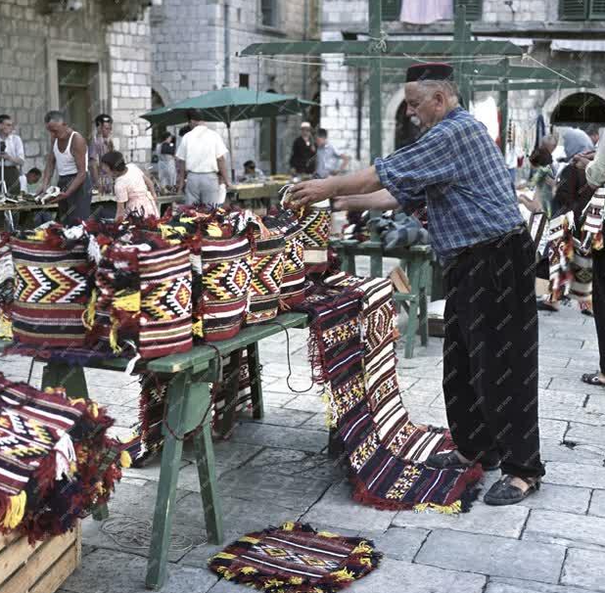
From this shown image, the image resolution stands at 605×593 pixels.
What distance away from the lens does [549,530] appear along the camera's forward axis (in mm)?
3930

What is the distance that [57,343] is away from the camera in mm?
3450

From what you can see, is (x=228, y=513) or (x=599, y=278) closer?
(x=228, y=513)

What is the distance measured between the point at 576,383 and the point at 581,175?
2217mm

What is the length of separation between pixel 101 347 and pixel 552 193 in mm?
8865

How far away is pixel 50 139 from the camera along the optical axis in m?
16.2

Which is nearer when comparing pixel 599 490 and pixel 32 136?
pixel 599 490

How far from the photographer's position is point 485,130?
4116mm

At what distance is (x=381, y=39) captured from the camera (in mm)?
7387

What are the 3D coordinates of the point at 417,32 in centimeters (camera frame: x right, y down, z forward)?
(271, -621, 2240)

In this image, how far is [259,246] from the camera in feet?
12.5

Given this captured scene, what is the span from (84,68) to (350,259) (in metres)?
11.5

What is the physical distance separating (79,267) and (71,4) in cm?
1376

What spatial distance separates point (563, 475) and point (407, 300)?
2.65 meters

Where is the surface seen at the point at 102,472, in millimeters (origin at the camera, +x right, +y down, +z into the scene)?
(-697, 612, 3323)

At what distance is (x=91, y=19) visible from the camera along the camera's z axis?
1729 cm

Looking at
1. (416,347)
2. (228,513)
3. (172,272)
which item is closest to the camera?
(172,272)

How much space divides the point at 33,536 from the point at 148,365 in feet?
2.19

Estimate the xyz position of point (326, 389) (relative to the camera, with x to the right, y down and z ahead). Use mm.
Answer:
(107, 418, 4258)

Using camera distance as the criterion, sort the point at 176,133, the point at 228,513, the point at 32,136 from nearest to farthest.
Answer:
the point at 228,513 < the point at 32,136 < the point at 176,133

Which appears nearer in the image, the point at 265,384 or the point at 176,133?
the point at 265,384

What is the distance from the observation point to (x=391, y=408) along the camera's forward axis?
489cm

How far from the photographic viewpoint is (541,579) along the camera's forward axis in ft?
11.3
